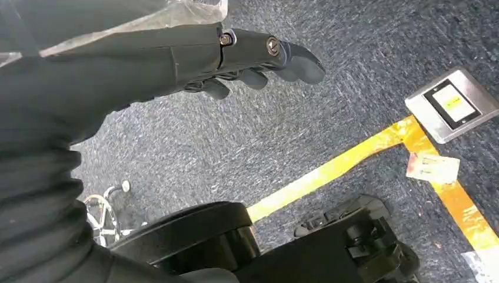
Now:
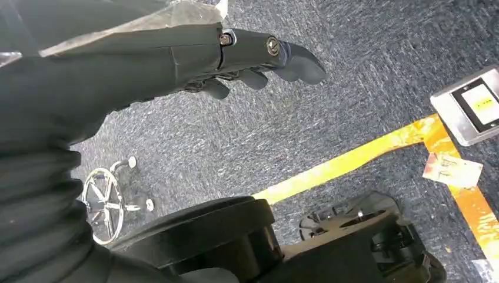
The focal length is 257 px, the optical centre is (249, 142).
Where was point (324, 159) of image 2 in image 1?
[312, 167]
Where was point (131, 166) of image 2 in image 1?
[125, 190]
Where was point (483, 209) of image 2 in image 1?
[465, 202]
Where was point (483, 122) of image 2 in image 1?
[455, 120]
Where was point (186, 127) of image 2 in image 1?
[177, 147]
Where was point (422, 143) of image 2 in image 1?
[402, 144]
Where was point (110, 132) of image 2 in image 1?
[102, 158]
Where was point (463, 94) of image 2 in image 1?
[434, 95]
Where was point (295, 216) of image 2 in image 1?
[289, 226]
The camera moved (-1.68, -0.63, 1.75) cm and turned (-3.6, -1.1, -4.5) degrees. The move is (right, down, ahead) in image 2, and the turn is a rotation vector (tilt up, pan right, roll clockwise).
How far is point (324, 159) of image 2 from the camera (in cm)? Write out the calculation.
In image 1: (312, 167)
Lens distortion: small
Without the rotation = (312, 167) rotated by (3.6, 1.1, 4.5) degrees = (315, 156)
Parallax in x = 315 - 324 = -9 px, too small to triangulate
Estimated depth ≈ 63.9 cm
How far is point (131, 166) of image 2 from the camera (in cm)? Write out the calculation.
In image 1: (125, 190)
Lens distortion: small
Without the rotation = (125, 190) rotated by (3.6, 1.1, 4.5) degrees = (129, 164)
Parallax in x = 129 - 131 = -2 px, too small to triangulate
Estimated depth ≈ 110.3 cm
